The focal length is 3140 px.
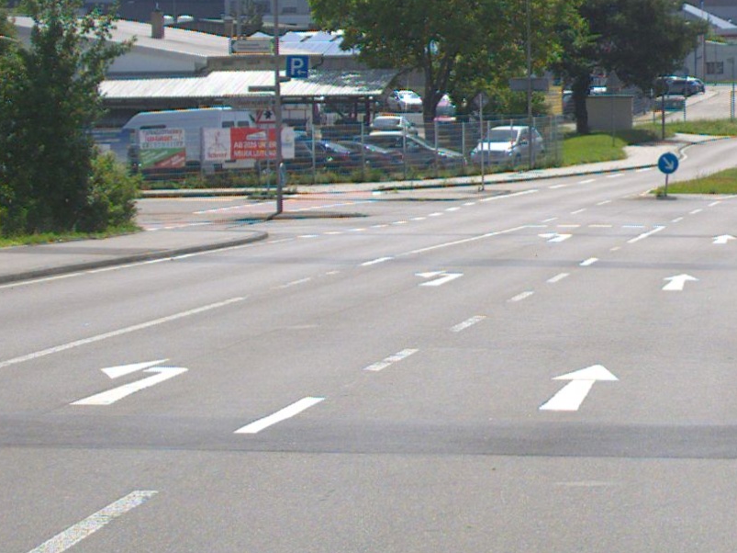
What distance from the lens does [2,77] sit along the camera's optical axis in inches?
2718

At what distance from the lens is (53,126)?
187 feet

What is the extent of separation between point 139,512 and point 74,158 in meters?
43.6

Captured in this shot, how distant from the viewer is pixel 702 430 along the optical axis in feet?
59.6

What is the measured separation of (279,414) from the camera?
61.4ft

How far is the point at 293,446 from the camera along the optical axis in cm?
1701

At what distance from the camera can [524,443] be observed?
17160mm

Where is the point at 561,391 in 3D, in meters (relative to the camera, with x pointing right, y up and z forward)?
(1.29, -0.77, 21.14)

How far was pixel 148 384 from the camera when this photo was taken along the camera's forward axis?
70.9ft

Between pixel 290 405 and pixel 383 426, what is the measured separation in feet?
6.31

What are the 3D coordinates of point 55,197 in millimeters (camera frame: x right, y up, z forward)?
(-5473, 1376, 55522)

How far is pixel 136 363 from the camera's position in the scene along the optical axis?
23727 millimetres

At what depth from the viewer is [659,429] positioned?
1813 centimetres

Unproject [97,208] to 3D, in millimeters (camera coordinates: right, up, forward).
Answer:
(-4967, 1239, 58174)
